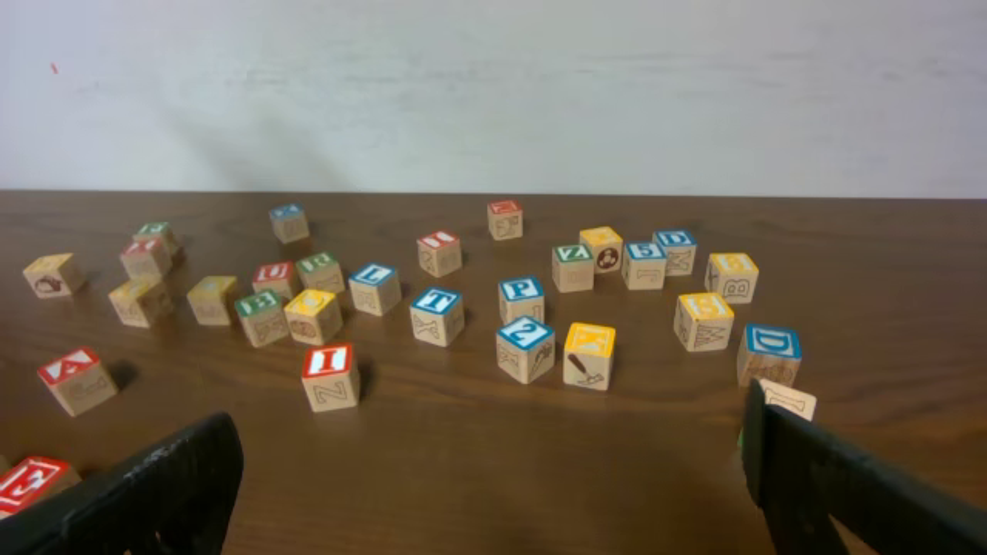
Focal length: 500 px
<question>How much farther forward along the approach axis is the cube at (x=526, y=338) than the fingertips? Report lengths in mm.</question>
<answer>215 millimeters</answer>
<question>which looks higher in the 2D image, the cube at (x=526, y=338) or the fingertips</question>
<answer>the cube at (x=526, y=338)</answer>
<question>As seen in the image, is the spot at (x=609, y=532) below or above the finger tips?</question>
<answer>below</answer>
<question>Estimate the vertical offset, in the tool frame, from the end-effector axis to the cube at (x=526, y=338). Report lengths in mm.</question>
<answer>105 millimeters down</answer>
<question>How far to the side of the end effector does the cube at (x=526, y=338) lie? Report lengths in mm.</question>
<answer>24 millimeters to the right</answer>
